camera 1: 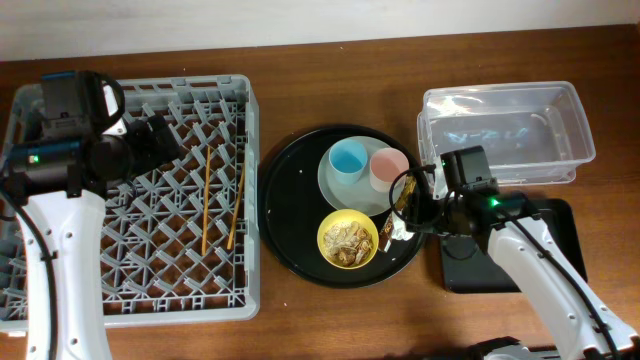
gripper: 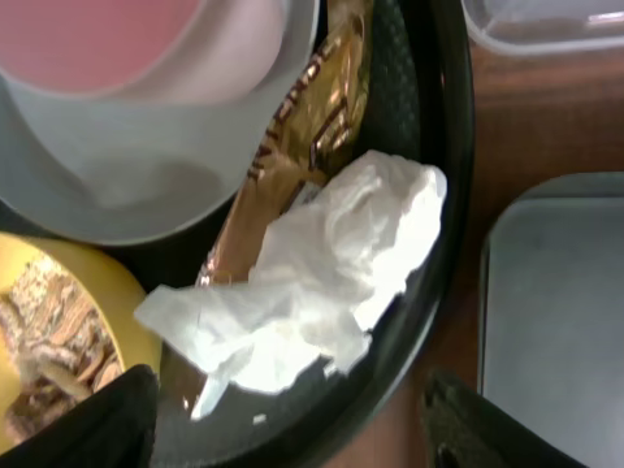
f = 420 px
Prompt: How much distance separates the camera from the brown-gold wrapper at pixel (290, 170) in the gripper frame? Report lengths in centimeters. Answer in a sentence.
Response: That's 15.0 cm.

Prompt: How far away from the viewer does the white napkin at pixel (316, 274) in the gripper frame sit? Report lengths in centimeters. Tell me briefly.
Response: Approximately 13.1 cm.

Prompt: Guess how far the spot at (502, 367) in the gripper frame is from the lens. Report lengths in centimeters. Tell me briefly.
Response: Approximately 17.0 cm.

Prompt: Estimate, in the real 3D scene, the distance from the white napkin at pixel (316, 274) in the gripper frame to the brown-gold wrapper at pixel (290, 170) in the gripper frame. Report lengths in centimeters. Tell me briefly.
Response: approx 4.1 cm

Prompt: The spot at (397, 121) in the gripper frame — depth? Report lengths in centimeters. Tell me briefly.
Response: Around 16.2 cm.

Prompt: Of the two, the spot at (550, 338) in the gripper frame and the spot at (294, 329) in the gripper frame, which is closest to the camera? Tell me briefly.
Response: The spot at (294, 329) in the gripper frame.

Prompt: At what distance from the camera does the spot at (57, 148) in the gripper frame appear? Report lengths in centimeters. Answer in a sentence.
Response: That's 19.9 cm.

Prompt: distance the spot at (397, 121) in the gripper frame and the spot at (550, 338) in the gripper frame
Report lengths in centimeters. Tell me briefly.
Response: Close to 10.1 cm.

